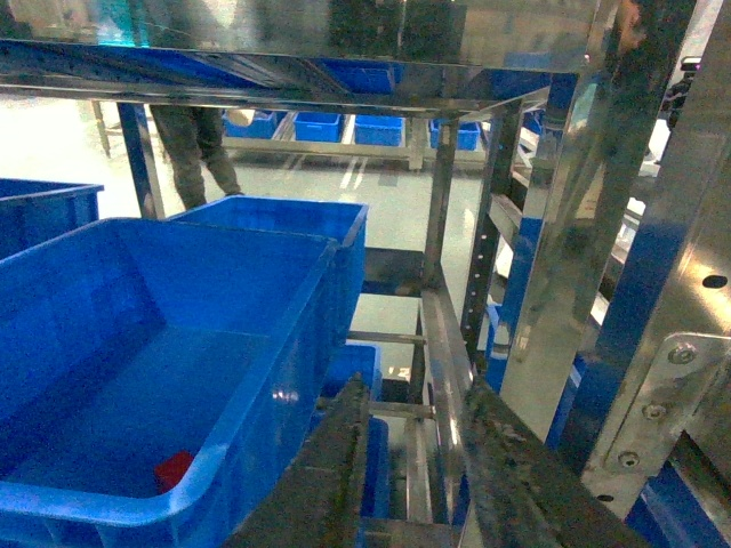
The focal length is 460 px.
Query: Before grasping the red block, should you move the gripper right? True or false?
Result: false
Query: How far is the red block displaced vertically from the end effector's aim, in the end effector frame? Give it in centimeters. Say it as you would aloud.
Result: down by twenty-eight centimetres
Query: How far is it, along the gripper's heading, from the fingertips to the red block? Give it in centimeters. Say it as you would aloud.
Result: nineteen centimetres
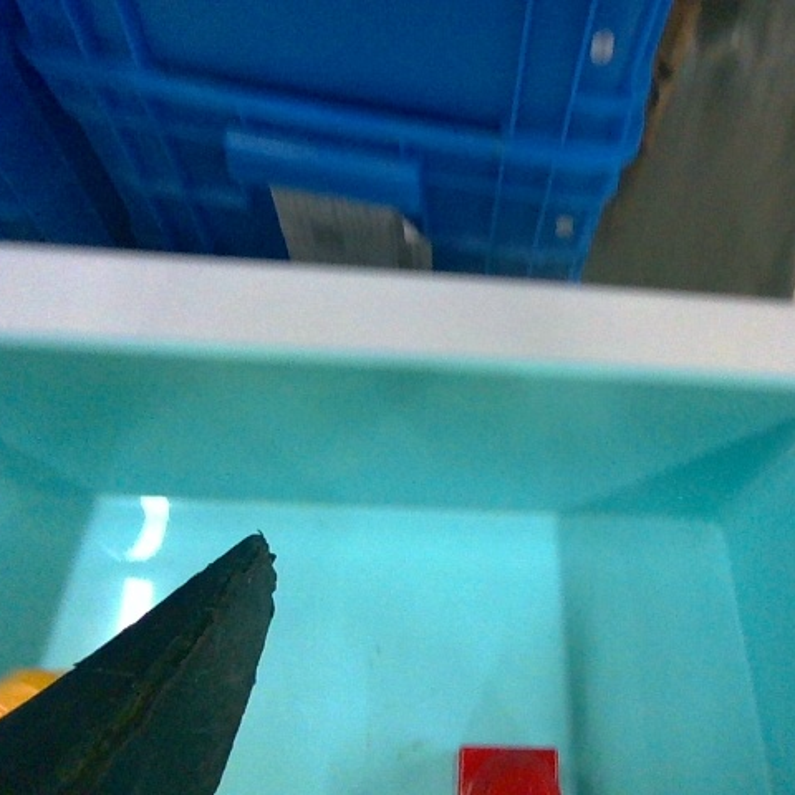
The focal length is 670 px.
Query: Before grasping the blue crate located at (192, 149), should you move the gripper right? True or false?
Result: false
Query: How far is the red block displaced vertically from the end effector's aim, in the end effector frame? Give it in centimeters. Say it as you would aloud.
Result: down by fourteen centimetres
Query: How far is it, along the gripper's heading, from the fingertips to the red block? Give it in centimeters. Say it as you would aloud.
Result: five centimetres
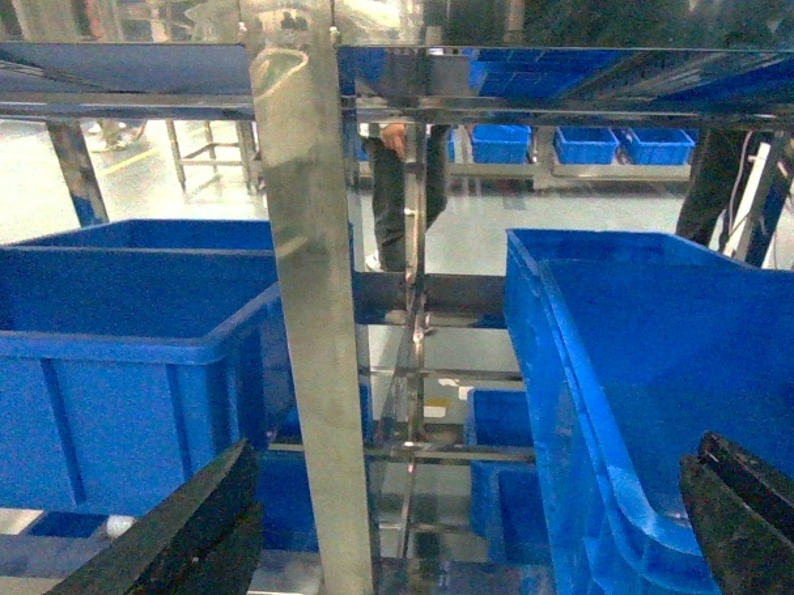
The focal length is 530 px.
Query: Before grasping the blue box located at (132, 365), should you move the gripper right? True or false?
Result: false
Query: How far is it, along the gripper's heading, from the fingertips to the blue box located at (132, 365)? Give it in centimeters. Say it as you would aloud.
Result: twenty-six centimetres
